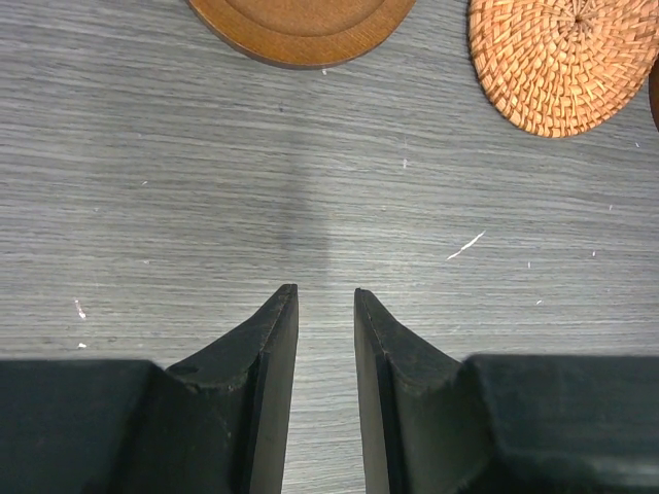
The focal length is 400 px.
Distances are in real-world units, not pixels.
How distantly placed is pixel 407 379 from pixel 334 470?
193 millimetres

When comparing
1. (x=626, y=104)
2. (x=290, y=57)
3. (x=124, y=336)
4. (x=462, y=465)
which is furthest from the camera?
(x=626, y=104)

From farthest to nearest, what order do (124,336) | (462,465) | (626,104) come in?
1. (626,104)
2. (124,336)
3. (462,465)

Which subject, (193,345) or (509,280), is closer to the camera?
(193,345)

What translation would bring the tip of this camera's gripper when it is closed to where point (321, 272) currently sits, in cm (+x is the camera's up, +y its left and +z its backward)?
(0.5, 0.2, -4.7)

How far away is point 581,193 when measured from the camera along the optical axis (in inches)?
8.61

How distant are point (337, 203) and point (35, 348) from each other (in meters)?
0.149

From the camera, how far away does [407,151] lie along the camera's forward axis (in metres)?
0.192

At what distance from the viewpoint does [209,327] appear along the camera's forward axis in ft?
0.626

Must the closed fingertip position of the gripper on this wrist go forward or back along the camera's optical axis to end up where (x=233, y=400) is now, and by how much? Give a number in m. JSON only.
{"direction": "back", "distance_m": 0.097}

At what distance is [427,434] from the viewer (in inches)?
2.02

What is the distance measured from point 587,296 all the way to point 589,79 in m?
0.121

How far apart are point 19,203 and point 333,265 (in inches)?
5.30

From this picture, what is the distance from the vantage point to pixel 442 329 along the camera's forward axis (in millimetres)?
220

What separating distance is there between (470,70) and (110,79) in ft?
0.515

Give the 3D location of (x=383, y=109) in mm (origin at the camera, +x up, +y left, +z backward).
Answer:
(64, -24, -185)

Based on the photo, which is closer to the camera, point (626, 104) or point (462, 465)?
point (462, 465)

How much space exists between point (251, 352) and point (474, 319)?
169mm

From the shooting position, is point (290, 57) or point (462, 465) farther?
point (290, 57)

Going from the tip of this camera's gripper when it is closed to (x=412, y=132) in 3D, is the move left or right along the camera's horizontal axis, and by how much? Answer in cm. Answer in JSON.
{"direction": "right", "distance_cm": 4.1}

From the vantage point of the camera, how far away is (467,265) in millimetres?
213

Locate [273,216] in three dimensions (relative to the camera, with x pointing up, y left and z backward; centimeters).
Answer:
(1.5, 2.6, -18.5)

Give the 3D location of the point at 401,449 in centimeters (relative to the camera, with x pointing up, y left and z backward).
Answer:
(-3.1, -1.1, -6.2)

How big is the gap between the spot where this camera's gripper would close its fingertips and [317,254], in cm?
4.7

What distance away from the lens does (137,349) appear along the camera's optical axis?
186 mm

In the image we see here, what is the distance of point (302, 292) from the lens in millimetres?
197

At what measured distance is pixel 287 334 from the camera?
114 millimetres
